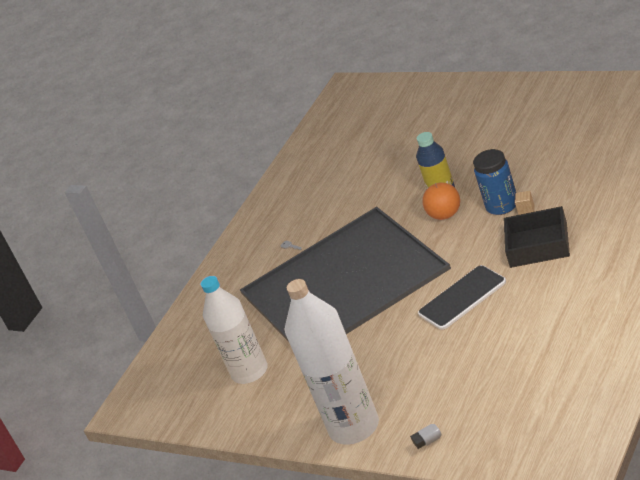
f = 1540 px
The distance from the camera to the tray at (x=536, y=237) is 2.78 m.
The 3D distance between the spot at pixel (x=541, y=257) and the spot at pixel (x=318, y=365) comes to 0.53 m.
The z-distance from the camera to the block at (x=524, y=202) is 2.82 m.
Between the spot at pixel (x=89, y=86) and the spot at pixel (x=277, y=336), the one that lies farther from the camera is the spot at pixel (x=89, y=86).
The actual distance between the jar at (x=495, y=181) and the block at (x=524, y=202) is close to 0.07 m.
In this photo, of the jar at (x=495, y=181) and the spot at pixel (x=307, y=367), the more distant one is the jar at (x=495, y=181).
